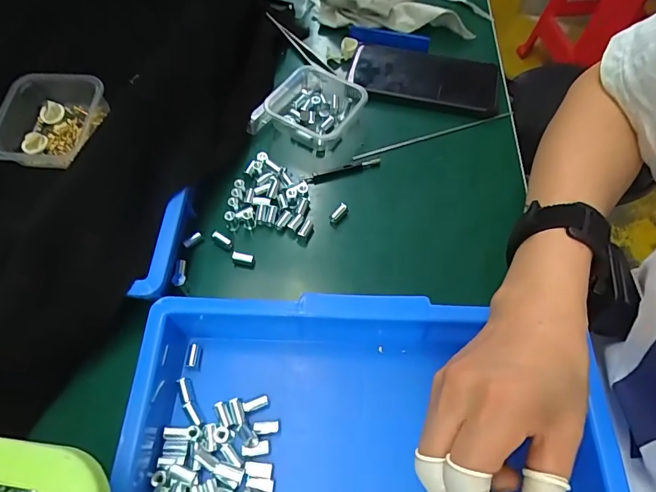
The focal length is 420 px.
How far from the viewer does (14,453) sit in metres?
0.199

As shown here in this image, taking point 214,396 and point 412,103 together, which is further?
point 412,103

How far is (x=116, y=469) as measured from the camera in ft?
0.840

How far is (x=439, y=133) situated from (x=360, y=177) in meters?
0.098

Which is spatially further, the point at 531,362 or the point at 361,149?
the point at 361,149

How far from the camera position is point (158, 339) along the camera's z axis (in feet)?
0.938

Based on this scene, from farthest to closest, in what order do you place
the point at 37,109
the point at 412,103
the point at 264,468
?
1. the point at 412,103
2. the point at 37,109
3. the point at 264,468

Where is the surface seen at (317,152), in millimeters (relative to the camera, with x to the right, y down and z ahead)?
(-11, -92, 418)

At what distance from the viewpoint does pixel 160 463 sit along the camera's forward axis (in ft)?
0.887

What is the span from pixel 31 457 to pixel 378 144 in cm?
34.9

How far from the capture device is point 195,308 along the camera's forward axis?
28.7 cm

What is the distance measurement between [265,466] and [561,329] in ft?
0.642

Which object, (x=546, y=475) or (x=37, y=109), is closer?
(x=546, y=475)

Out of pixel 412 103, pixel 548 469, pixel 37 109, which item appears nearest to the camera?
pixel 548 469

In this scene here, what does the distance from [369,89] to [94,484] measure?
15.80 inches

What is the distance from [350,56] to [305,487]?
0.429 meters

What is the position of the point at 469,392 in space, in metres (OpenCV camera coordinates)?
(0.067, 0.070, 0.201)

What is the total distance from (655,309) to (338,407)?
19.7 centimetres

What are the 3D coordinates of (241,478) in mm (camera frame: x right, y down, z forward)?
(-53, 144, 263)

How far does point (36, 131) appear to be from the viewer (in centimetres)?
36.5

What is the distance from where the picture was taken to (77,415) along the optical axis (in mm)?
314

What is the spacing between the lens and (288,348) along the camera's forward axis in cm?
31.5

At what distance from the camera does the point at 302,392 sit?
0.302 metres
